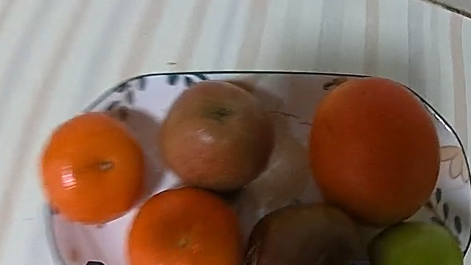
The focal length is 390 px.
Would you say the brown apple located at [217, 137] is wider than 3 cm? yes
If someone slid the brown apple over to the flowered plate located at [291, 95], would it travel up or down in the frame? up
right or left: where does the flowered plate located at [291, 95] have to go to get to the brown apple? left
